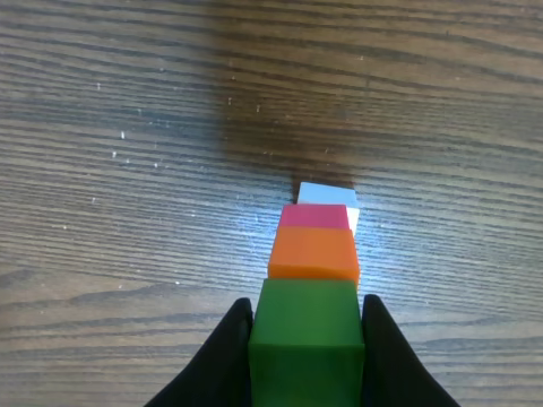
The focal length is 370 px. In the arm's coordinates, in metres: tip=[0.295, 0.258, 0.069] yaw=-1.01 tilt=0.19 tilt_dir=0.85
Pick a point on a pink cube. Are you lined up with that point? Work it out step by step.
Pink cube: pixel (317, 217)
Where the gripper would land: (299, 321)
Gap right in the image: about 0.004 m
Gap up in the image: about 0.015 m
Image right, in the arm's axes = (cos(yaw), sin(yaw)) = (cos(-1.01), sin(-1.01)) = (0.532, -0.847)
Image up, in the arm's axes = (-sin(yaw), cos(yaw)) = (0.847, 0.532)
Move = gap right * image right + gap up * image up = 0.004 * (0.532, -0.847) + 0.015 * (0.847, 0.532) = (0.015, 0.005) m
Goal = tip + move = (0.295, 0.258) + (0.015, 0.005) = (0.310, 0.263) m
Distance to move = sqrt(0.015^2 + 0.005^2) = 0.016 m
Lined up (within 0.02 m)? 0.016 < 0.02, so yes
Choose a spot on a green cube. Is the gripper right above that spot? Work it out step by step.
Green cube: pixel (308, 338)
Where the gripper would land: (299, 321)
Gap right in the image: about 0.003 m
Gap up in the image: about 0.006 m (as if seen from straight overhead; perspective puts the point's pixel below the landing spot)
Image right, in the arm's axes = (cos(yaw), sin(yaw)) = (cos(-1.01), sin(-1.01)) = (0.532, -0.847)
Image up, in the arm's axes = (-sin(yaw), cos(yaw)) = (0.847, 0.532)
Move = gap right * image right + gap up * image up = 0.003 * (0.532, -0.847) + 0.006 * (0.847, 0.532) = (0.007, 0.001) m
Goal = tip + move = (0.295, 0.258) + (0.007, 0.001) = (0.302, 0.259) m
Distance to move = sqrt(0.007^2 + 0.001^2) = 0.007 m
Lined up (within 0.02 m)? 0.007 < 0.02, so yes
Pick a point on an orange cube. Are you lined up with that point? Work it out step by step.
Orange cube: pixel (315, 253)
Where the gripper would land: (299, 321)
Gap right in the image: about 0.004 m
Gap up in the image: about 0.012 m
Image right, in the arm's axes = (cos(yaw), sin(yaw)) = (cos(-1.01), sin(-1.01)) = (0.532, -0.847)
Image up, in the arm's axes = (-sin(yaw), cos(yaw)) = (0.847, 0.532)
Move = gap right * image right + gap up * image up = 0.004 * (0.532, -0.847) + 0.012 * (0.847, 0.532) = (0.012, 0.003) m
Goal = tip + move = (0.295, 0.258) + (0.012, 0.003) = (0.307, 0.261) m
Distance to move = sqrt(0.012^2 + 0.003^2) = 0.012 m
Lined up (within 0.02 m)? 0.012 < 0.02, so yes
